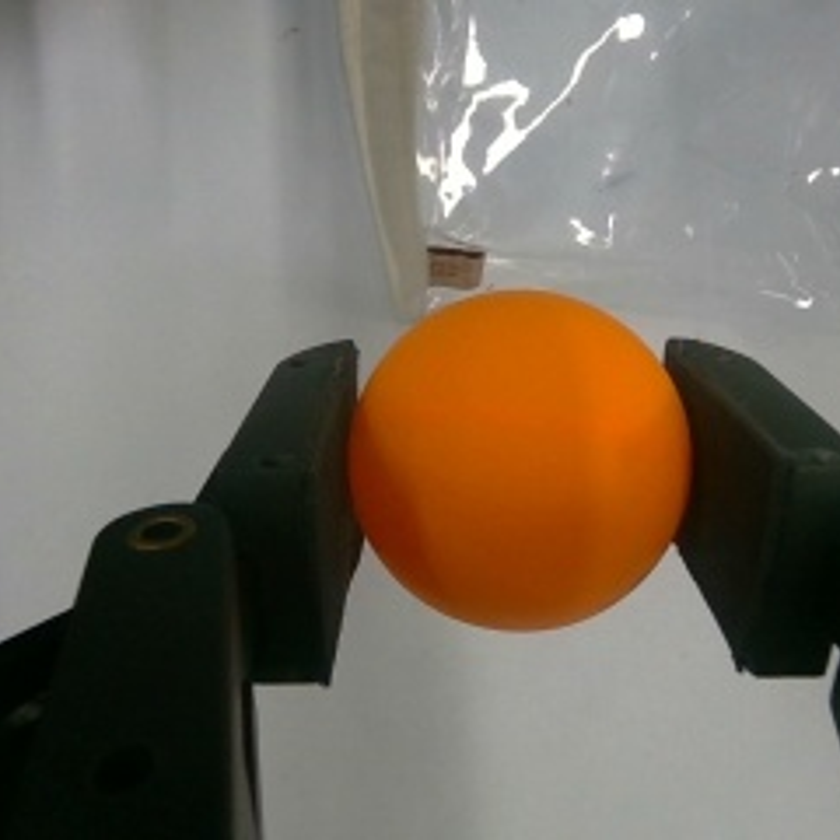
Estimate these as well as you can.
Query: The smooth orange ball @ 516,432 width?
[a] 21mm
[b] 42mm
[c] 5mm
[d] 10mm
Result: [b]
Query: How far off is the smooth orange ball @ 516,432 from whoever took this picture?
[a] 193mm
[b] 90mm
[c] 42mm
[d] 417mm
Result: [b]
